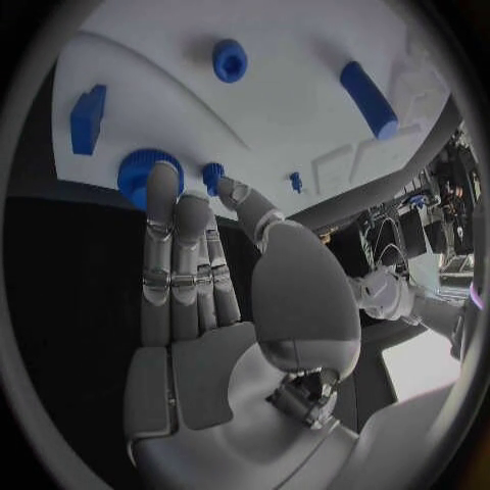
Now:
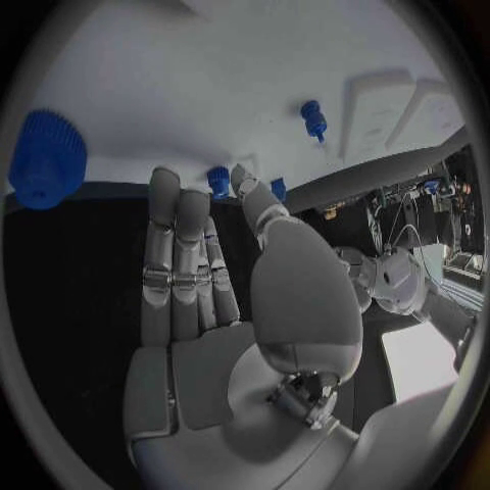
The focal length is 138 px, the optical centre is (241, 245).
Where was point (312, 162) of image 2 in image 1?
[299, 200]
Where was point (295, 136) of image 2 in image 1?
[287, 187]
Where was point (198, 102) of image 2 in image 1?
[243, 175]
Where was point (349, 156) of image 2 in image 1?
[324, 193]
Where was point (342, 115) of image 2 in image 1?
[313, 174]
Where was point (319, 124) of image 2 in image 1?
[298, 184]
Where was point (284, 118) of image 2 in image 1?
[281, 181]
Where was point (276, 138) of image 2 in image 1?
[276, 189]
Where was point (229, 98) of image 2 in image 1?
[256, 174]
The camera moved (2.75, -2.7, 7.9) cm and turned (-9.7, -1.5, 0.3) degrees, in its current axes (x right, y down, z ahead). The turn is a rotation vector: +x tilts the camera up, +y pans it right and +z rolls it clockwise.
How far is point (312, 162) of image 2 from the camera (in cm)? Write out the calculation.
Match in image 1: (299, 200)
Lens distortion: too large to triangulate
Estimated depth ≈ 14.6 cm
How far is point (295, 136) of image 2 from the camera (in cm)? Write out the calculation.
Match in image 1: (287, 187)
Lens distortion: too large to triangulate
Estimated depth ≈ 9.5 cm
